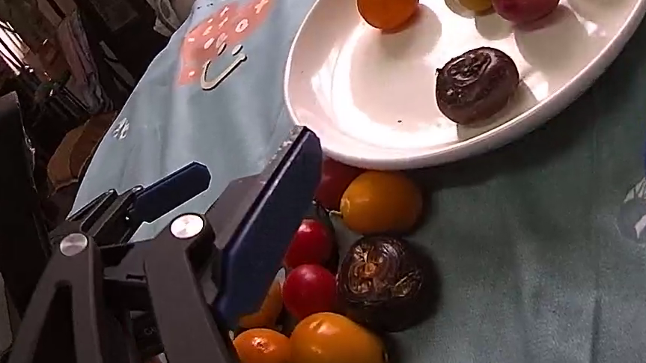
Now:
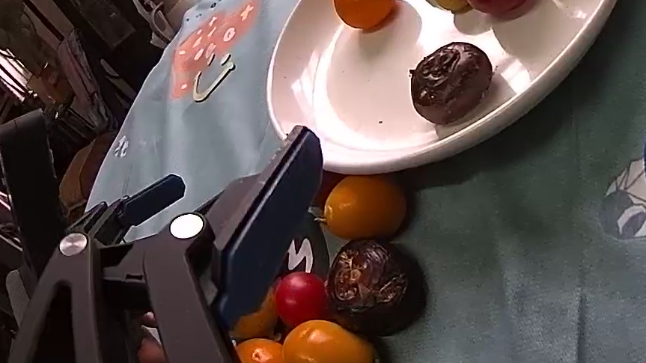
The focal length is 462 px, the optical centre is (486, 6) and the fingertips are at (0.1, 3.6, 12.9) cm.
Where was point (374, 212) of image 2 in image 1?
[390, 209]
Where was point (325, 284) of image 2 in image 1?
[337, 276]
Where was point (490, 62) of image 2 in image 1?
[517, 69]
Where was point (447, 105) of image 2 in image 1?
[473, 106]
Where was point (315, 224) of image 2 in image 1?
[327, 219]
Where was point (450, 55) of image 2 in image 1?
[481, 58]
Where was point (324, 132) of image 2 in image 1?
[341, 128]
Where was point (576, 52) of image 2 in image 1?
[600, 65]
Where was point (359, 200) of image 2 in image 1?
[375, 196]
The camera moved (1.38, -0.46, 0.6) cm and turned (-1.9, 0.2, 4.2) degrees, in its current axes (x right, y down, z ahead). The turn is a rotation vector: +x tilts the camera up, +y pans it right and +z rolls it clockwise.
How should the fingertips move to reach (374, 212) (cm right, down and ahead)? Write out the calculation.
Same point in image 1: (390, 209)
Lens distortion: too large to triangulate
Estimated depth ≈ 18.7 cm
Right of the camera ≈ -5.0 cm
Down from the camera ≈ 9.2 cm
Offset = (right, down, depth) − fingertips = (-5.0, 9.2, 18.7) − (0.1, 3.6, 12.9) = (-5.1, 5.6, 5.8) cm
Is that point where the fingertips would close? no
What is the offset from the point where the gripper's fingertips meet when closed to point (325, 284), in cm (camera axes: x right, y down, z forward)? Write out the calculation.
Same point in image 1: (337, 276)
Lens distortion: too large to triangulate
Estimated depth ≈ 17.0 cm
Right of the camera ≈ -7.2 cm
Down from the camera ≈ 12.4 cm
Offset = (right, down, depth) − fingertips = (-7.2, 12.4, 17.0) − (0.1, 3.6, 12.9) = (-7.3, 8.8, 4.1) cm
Is that point where the fingertips would close? no
